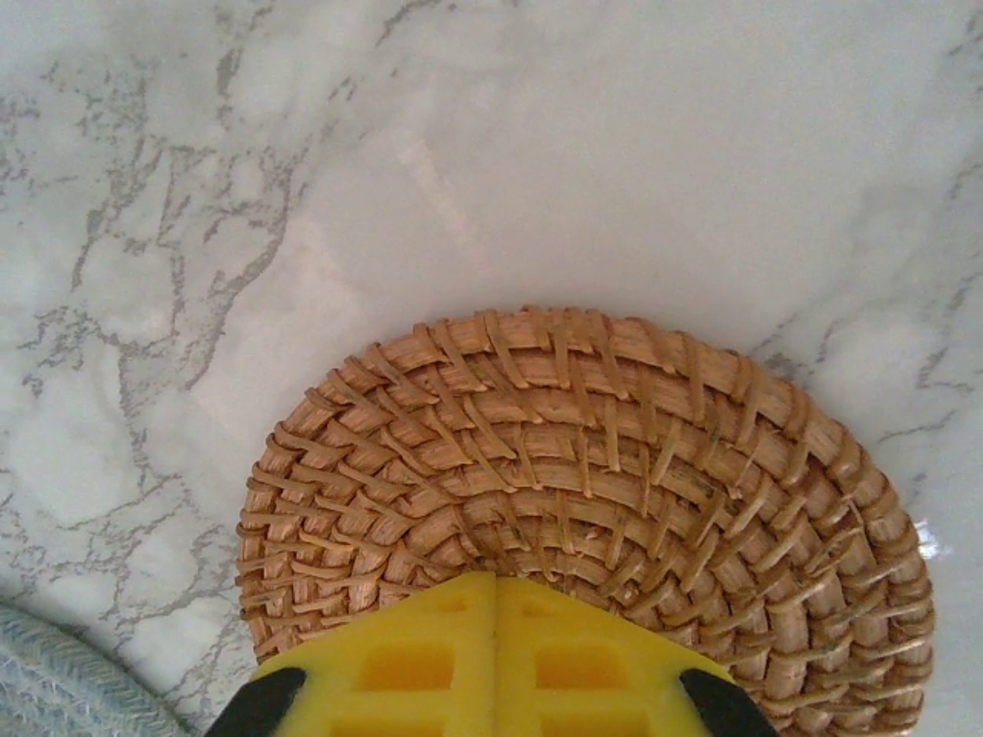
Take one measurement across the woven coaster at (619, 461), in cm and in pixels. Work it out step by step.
Actual size ≈ 9.3 cm
Edges: (258, 461), (918, 554)
Size in the image = √((918 − 258)² + (554 − 461)²) = 667 px
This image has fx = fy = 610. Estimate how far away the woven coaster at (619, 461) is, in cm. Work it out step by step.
Depth = focal length × actual size / size in the image = 610 × 9.3 / 667 = 8.5 cm
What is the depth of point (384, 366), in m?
0.084
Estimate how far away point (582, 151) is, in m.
0.073
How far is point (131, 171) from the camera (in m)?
0.086
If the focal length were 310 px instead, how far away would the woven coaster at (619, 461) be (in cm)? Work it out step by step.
Depth = focal length × actual size / size in the image = 310 × 9.3 / 667 = 4.3 cm
